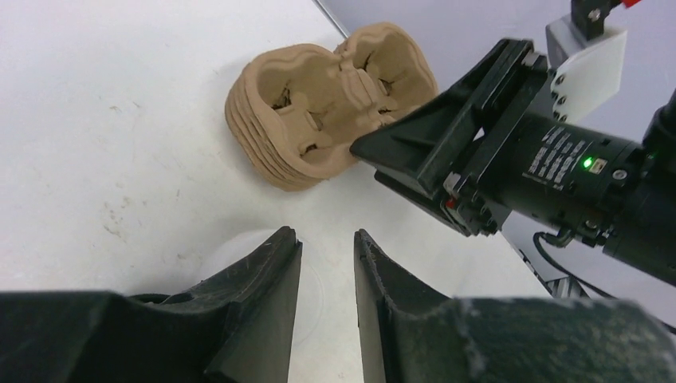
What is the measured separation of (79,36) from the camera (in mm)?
270

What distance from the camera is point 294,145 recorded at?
0.296 m

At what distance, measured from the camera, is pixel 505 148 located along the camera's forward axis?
7.36 inches

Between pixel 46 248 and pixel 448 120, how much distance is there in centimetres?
27.0

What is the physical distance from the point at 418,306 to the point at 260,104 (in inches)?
8.03

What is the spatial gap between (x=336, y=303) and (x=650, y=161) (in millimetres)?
248

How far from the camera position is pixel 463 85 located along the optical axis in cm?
20.5

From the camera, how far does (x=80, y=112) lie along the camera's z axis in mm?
255

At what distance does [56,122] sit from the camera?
24.5 centimetres

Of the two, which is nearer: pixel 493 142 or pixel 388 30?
pixel 493 142

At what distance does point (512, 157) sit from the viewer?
0.610 ft

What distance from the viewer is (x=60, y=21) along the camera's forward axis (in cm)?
26.6

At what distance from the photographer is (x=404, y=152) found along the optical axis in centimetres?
22.5

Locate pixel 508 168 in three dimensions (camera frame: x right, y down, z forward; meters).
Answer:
(0.094, -0.015, 0.187)

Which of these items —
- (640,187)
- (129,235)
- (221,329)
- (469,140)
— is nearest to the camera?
(221,329)

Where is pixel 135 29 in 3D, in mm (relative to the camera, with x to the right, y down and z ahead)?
(-173, -144, 295)

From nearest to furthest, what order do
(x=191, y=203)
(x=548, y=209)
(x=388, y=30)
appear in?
1. (x=548, y=209)
2. (x=191, y=203)
3. (x=388, y=30)

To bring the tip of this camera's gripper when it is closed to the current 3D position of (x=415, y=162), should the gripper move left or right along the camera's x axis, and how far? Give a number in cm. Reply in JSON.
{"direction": "right", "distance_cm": 5.5}

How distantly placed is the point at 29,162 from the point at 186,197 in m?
0.102

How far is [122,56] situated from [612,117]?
0.498m

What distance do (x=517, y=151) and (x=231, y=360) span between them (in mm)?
178

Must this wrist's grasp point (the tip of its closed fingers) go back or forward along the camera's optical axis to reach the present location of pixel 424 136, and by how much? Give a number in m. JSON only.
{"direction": "forward", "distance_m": 0.070}

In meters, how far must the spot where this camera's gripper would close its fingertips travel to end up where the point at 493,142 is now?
0.107

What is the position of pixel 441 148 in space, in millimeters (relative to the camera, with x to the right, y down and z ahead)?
(58, -26, 191)

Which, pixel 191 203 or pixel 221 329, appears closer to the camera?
pixel 221 329

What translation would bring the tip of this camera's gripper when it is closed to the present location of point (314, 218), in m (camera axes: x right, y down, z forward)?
(-0.016, 0.005, 0.185)

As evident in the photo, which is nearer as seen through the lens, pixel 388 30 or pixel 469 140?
pixel 469 140
